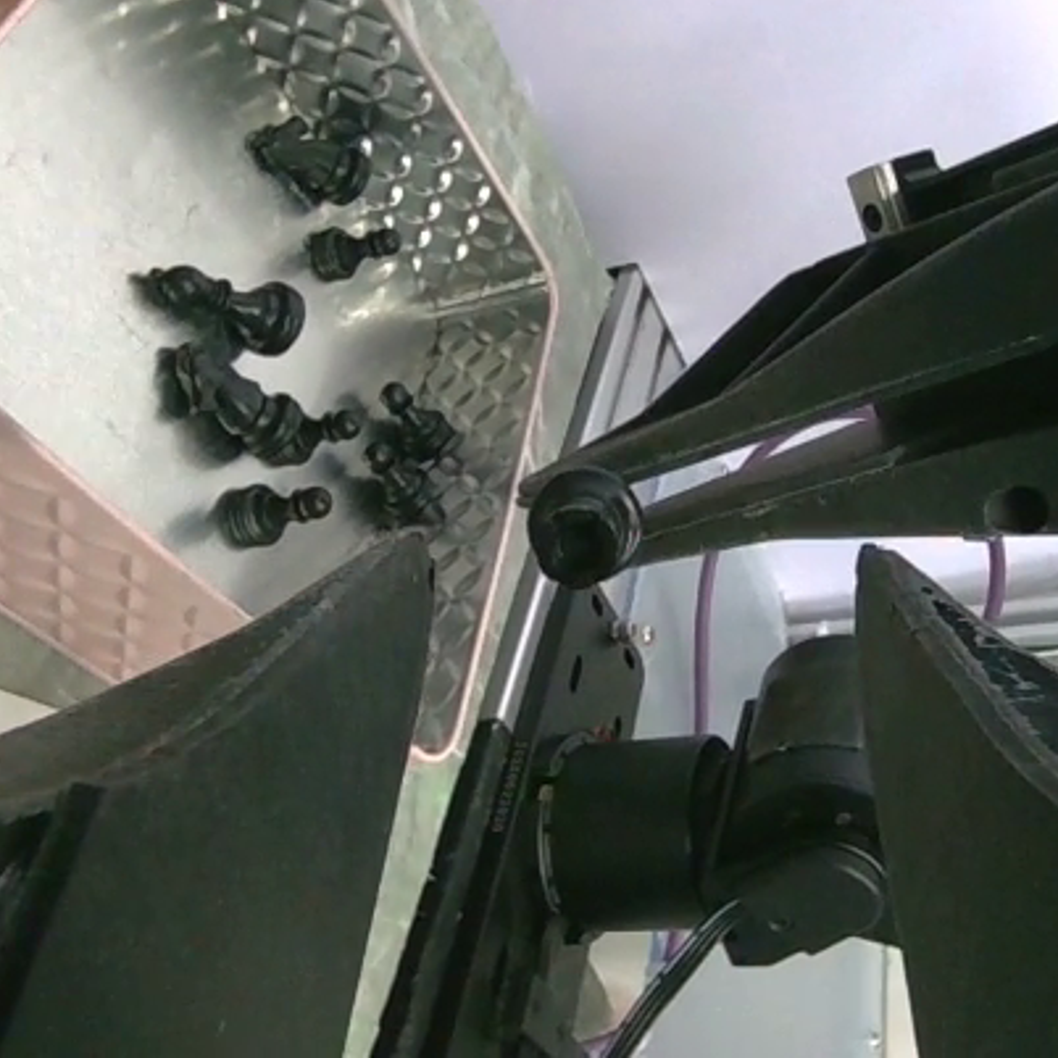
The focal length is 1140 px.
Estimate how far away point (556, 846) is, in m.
0.368
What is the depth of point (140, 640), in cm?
22.3
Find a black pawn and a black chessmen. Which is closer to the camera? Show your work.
Black pawn: at (259, 511), depth ≈ 27.8 cm
Black chessmen: at (422, 427), depth ≈ 34.2 cm
Depths: 27.8 < 34.2
Answer: black pawn
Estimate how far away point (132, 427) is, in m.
0.257
